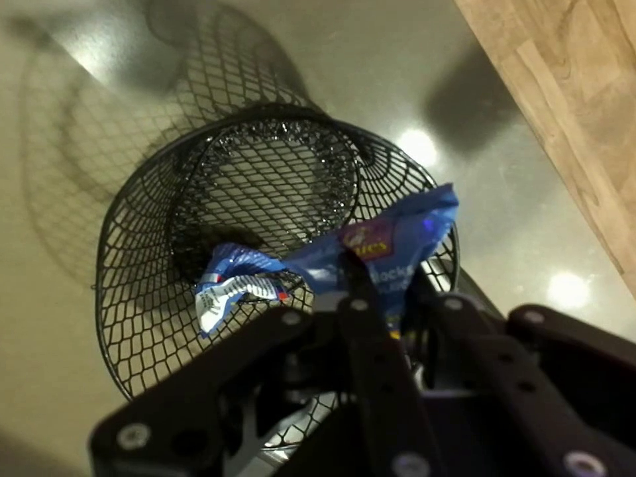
| the spot at (x=202, y=100) range from camera | 28.3cm |
| camera depth of the spot at (x=20, y=366) | 34.8cm |
| the spot at (x=20, y=196)–the spot at (x=430, y=367) distance | 27.3cm |
